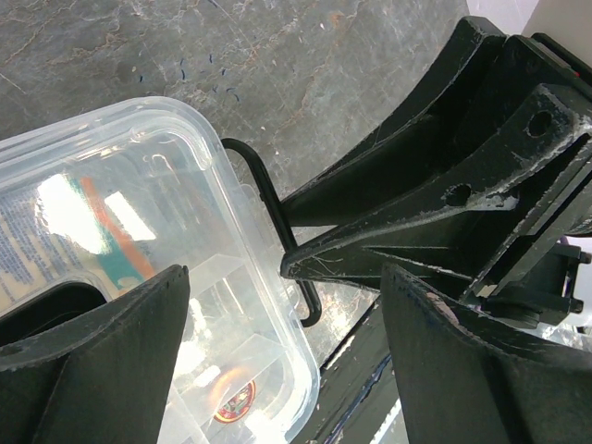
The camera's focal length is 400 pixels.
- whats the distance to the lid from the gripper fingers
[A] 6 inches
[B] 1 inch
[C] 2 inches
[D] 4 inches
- A
